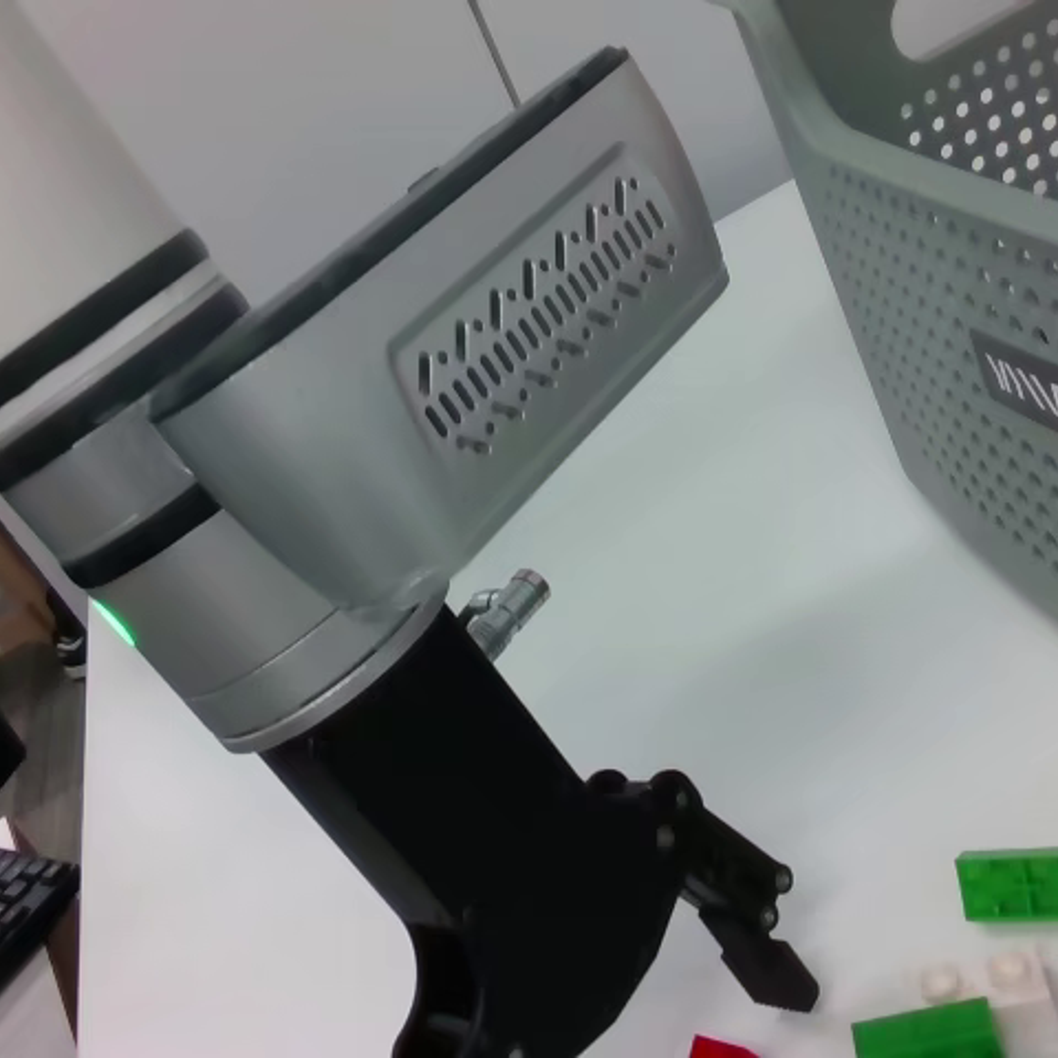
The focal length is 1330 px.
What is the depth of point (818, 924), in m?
0.357
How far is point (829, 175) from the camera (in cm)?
38.7
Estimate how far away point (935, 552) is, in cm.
45.8
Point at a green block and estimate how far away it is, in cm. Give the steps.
Pixel: (1010, 882)
Opposite edges: (1027, 851), (1029, 920)
Span in pixels = sqrt((1029 - 1027)^2 + (920 - 851)^2) = 69 px
Physical span ≈ 1.6 cm
Distance from the camera = focal length * physical span / span in pixels = 1330 * 1.6 / 69 = 30.8 cm
